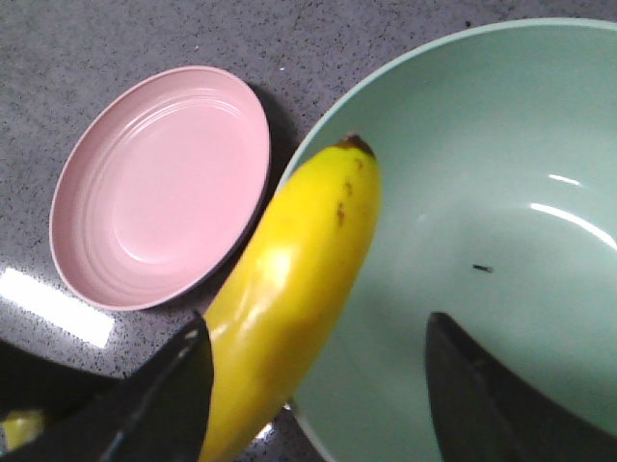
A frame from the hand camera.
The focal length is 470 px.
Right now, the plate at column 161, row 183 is 30.2cm from the gripper tips.
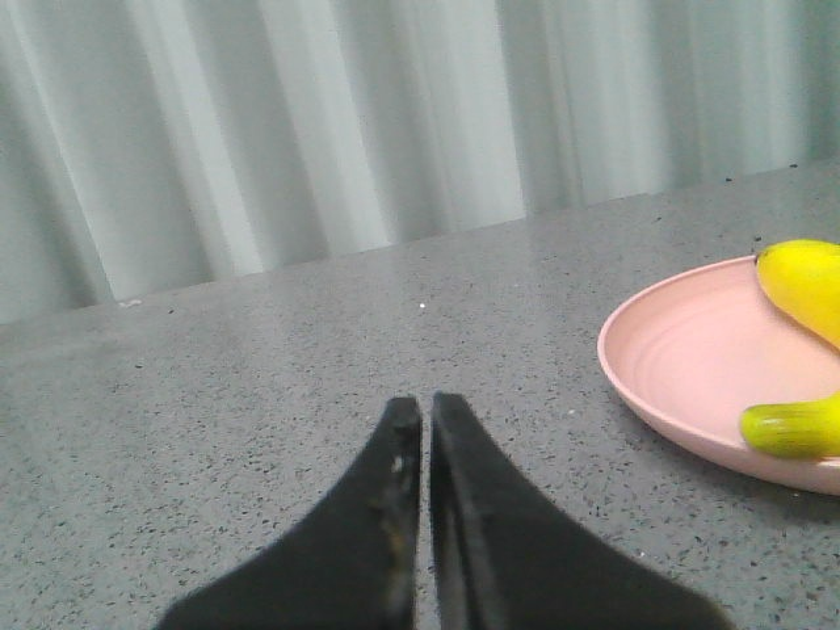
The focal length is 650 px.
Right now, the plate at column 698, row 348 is 26.4cm from the gripper tips.
